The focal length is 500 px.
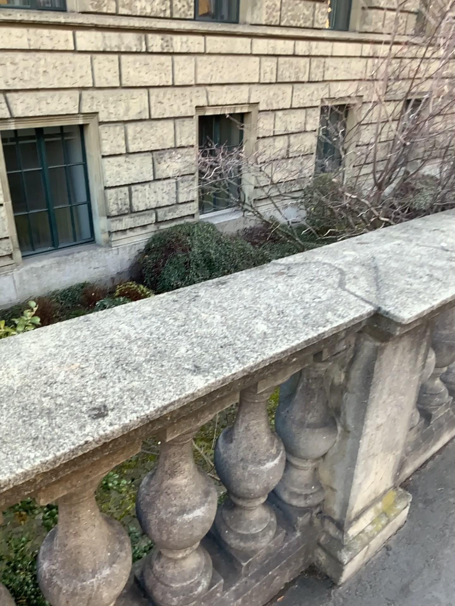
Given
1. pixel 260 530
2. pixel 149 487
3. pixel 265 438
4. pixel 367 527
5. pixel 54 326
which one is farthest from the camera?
pixel 367 527

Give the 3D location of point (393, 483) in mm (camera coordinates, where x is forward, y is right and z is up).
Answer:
(1958, 654, -732)

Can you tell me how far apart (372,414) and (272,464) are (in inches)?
13.4

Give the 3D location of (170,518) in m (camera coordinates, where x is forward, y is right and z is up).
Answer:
(1.18, -0.13, -0.53)

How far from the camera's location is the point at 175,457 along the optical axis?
1.16m

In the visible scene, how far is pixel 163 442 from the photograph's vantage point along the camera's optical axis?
3.76ft

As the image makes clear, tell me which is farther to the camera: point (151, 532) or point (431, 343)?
point (431, 343)

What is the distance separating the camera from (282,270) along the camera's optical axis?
4.22 feet

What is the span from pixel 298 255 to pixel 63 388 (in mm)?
821

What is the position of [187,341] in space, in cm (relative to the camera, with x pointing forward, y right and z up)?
(94, -7, -8)

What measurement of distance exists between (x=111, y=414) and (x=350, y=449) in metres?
1.00

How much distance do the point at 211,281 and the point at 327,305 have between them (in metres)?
0.28

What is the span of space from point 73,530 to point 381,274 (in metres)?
0.95

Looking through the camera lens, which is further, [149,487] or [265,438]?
[265,438]

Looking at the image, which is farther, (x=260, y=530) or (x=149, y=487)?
(x=260, y=530)

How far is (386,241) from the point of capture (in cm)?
159

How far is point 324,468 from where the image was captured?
1614mm

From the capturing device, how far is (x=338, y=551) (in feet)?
5.46

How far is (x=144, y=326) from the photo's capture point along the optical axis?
3.16ft

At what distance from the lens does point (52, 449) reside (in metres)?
0.68

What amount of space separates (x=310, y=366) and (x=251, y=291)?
1.30 ft

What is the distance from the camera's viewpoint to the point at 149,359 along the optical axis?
0.87 meters

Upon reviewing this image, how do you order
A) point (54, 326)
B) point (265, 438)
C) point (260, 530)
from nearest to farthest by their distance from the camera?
1. point (54, 326)
2. point (265, 438)
3. point (260, 530)
